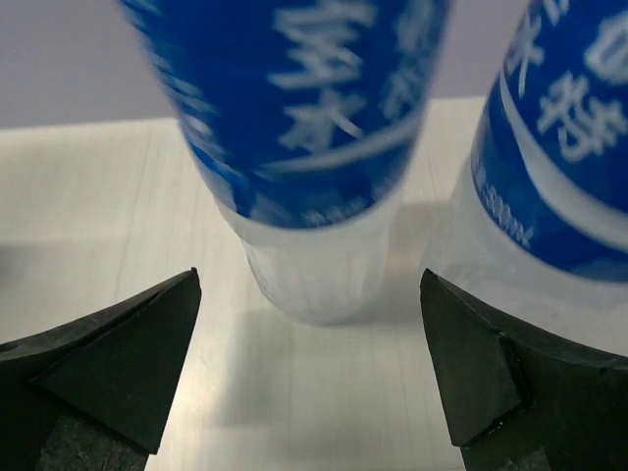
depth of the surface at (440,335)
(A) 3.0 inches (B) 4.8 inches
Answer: B
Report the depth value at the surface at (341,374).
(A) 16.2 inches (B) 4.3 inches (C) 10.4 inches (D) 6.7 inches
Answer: D
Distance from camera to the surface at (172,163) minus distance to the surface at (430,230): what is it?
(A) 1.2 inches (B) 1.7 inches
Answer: A
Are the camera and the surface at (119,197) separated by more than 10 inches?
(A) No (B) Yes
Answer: A
